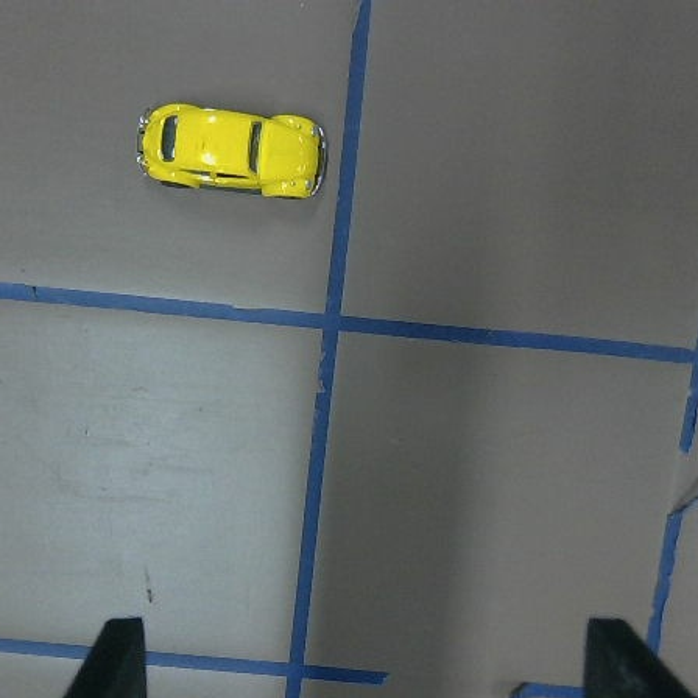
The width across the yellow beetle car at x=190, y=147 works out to 4.3 centimetres.
